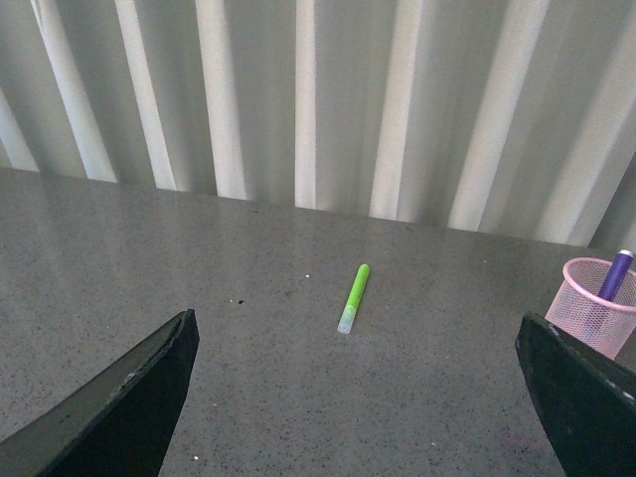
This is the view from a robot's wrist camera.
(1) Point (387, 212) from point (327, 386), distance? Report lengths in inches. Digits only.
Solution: 15.3
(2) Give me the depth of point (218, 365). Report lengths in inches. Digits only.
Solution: 16.9
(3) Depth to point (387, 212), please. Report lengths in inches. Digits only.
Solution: 28.4
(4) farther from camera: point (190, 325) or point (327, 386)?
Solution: point (327, 386)
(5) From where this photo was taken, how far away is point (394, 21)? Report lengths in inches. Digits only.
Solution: 22.1
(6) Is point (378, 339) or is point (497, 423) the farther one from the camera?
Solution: point (378, 339)
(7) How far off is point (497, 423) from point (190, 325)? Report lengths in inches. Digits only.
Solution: 15.0
